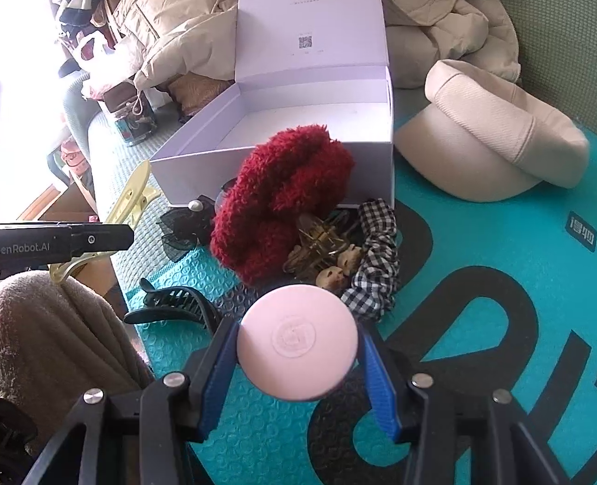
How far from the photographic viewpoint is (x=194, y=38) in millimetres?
322

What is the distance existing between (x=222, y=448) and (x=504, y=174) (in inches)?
11.20

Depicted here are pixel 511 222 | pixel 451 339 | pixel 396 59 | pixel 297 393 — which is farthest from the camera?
pixel 396 59

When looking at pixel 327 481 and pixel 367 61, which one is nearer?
pixel 327 481

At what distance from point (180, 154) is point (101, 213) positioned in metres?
0.188

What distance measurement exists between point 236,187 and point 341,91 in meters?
0.282

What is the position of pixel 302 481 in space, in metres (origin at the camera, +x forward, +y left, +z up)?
(0.108, -0.002, -0.123)

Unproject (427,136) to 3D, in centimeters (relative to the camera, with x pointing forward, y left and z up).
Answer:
(22.7, -11.8, 9.7)

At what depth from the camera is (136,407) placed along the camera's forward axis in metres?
0.062

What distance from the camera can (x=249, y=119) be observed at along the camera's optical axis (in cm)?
38.9

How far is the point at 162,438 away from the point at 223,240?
0.120 m

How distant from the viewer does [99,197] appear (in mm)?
381

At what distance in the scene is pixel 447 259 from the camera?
18.1 cm

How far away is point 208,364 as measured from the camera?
0.276 feet

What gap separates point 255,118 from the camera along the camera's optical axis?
387 millimetres

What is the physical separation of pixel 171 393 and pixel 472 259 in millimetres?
197

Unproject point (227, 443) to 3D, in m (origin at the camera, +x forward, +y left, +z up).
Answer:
(0.127, 0.040, -0.113)

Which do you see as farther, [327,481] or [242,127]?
[242,127]

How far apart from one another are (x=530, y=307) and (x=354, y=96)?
0.337 metres

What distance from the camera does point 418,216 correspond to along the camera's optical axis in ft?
0.690

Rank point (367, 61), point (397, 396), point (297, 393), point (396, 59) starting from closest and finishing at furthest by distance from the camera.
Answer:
1. point (397, 396)
2. point (297, 393)
3. point (367, 61)
4. point (396, 59)

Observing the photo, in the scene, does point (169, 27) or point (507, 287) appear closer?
point (507, 287)

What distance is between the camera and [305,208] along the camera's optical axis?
0.518ft
